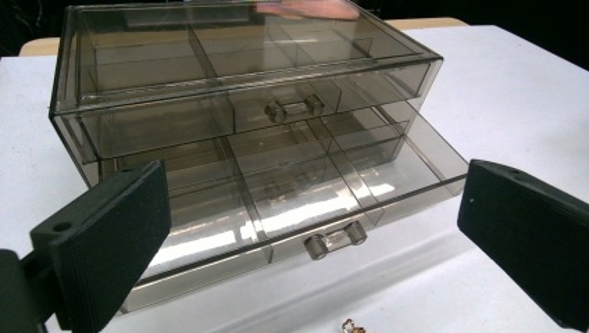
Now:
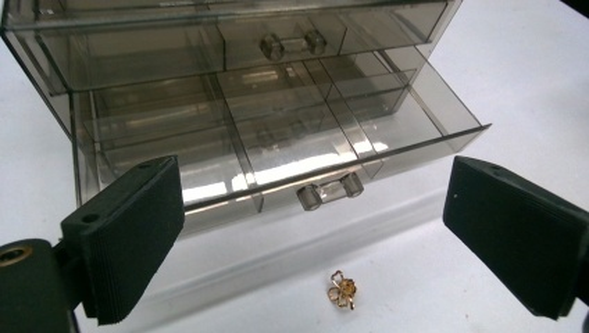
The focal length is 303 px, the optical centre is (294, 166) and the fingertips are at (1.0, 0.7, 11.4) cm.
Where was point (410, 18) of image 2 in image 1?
[401, 77]
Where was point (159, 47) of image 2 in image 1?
[177, 118]
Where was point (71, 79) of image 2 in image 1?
[101, 150]
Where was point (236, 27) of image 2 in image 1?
[244, 96]
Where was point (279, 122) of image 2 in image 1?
[285, 175]
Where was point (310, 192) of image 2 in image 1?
[316, 241]
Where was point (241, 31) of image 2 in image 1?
[248, 99]
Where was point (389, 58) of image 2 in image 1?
[385, 112]
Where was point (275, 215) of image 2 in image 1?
[285, 265]
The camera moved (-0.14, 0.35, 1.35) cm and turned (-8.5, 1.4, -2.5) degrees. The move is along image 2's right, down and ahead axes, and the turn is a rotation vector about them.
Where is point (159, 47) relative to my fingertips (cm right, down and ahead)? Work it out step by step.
In image 1: (177, 118)
Lens distortion: small
Without the rotation = (177, 118) rotated by (8.5, -1.4, 2.5) degrees = (167, 64)
Parallax in y = 64 - 47 = 17 px
Pixels from centre = 64 - 166 = -102 px
Depth = (focal length * move down - pixels from centre * move ahead) / parallax = (303 * 0.35 - (-102) * 1.35) / 17 = (106.05 - (-137.7)) / 17 = 243.75 / 17 = 14.3 cm
Right of the camera = (x - centre x) * depth / focal length = (159 - 294) * 14.3 / 303 = -6.4 cm
Down from the camera = (y - centre y) * depth / focal length = (47 - 166) * 14.3 / 303 = -5.6 cm
From the fingertips = (right, down, depth) - fingertips = (-6.4, -5.6, 14.3) - (1.0, 0.7, 11.4) = (-7.4, -6.3, 2.9) cm
Would closing now pinch that exact spot? no
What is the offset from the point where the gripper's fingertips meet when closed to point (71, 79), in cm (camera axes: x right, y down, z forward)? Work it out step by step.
In image 1: (101, 150)
Lens distortion: small
Without the rotation = (101, 150) rotated by (8.5, -1.4, 2.5) degrees = (88, 95)
Parallax in x = 88 - 71 = 17 px
Pixels from centre = 88 - 294 = -206 px
Depth = (focal length * move right - pixels from centre * move ahead) / parallax = (303 * (-0.14) - (-206) * 1.35) / 17 = (-42.42 - (-278.1)) / 17 = 235.68 / 17 = 13.9 cm
Right of the camera ≈ -10.4 cm
Down from the camera ≈ -4.1 cm
From the fingertips = (right, down, depth) - fingertips = (-10.4, -4.1, 13.9) - (1.0, 0.7, 11.4) = (-11.4, -4.8, 2.5) cm
Would closing now pinch that exact spot? no
